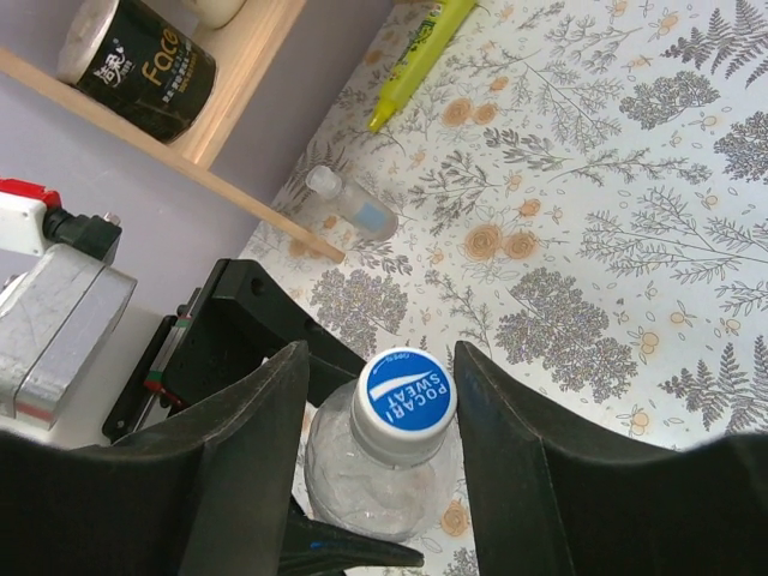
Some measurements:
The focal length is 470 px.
quick one: x, y, z of the blue-labelled bottle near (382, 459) from the camera in centimetres? axes x forward, y left, z up. -> (14.4, 0.1, -5.1)
